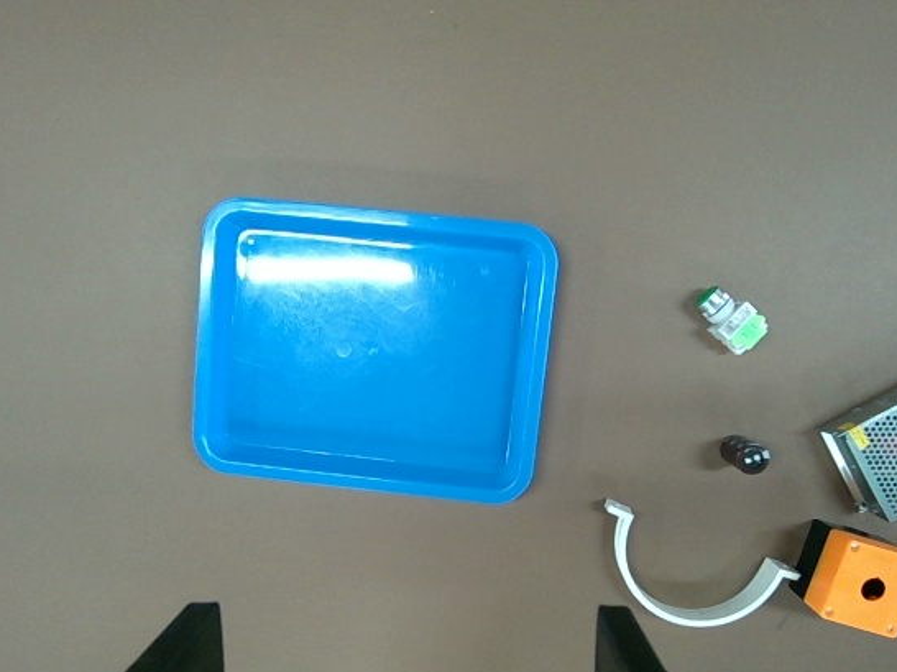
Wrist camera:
Operator: The blue tray — how wide is it in reality?
(1) 18.7 cm
(2) 33.2 cm
Robot: 2
